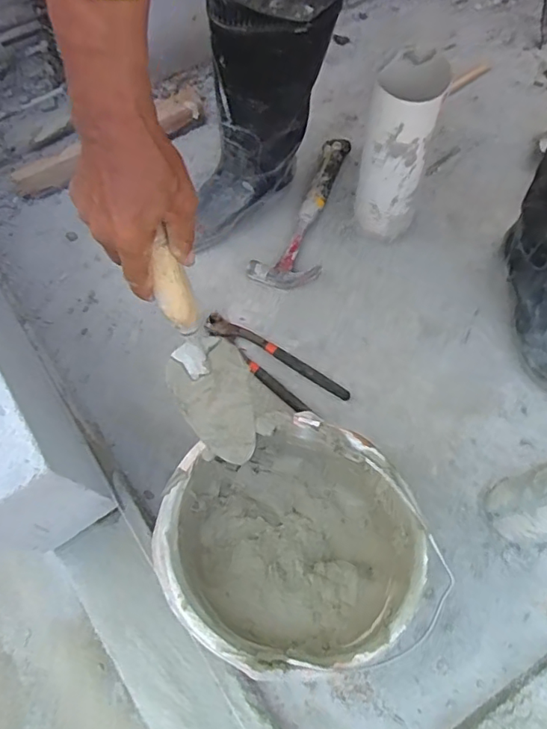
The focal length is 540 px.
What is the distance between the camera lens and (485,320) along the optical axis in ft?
2.512

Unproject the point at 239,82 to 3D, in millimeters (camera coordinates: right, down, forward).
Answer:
(-38, -317, 605)

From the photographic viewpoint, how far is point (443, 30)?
1.014m

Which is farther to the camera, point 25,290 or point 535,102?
point 535,102

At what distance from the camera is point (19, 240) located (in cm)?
83.2

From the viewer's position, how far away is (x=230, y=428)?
54.7 centimetres

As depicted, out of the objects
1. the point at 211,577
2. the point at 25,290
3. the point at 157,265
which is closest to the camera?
the point at 157,265

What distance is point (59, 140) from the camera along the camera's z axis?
0.885 m

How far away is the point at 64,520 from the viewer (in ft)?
1.865

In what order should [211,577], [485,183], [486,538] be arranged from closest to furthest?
1. [211,577]
2. [486,538]
3. [485,183]

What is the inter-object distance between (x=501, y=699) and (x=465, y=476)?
0.791 feet

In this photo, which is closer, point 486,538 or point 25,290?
point 486,538

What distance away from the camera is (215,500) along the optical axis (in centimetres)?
59.9

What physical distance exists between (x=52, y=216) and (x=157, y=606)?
1.969 feet

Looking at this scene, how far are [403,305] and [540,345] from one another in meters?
0.190

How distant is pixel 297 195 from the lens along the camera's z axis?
0.858m

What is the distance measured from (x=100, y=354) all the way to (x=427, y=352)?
18.05 inches

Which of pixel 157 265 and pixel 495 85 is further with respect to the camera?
pixel 495 85

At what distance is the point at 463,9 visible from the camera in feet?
3.402

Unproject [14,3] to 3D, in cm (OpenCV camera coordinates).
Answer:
(-40.4, -56.4, 84.1)

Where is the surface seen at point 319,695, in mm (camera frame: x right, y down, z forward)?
(51, 365, 595)

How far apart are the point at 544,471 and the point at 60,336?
0.637 m

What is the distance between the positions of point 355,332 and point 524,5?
789 mm
